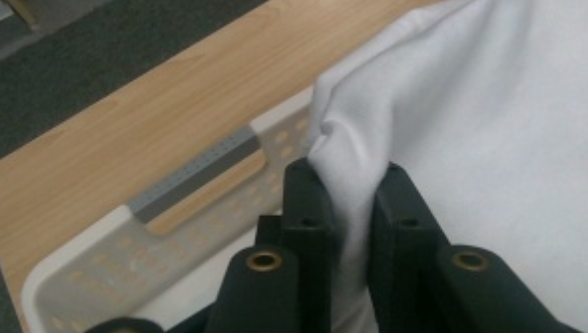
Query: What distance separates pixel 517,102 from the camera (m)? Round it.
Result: 0.11 m.
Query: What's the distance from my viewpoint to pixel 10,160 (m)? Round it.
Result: 0.35 m.
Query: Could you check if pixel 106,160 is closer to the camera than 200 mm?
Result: No.
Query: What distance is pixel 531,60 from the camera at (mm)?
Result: 119 mm.
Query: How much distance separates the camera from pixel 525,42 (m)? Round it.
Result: 0.12 m.
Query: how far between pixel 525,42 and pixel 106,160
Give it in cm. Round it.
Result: 31 cm.
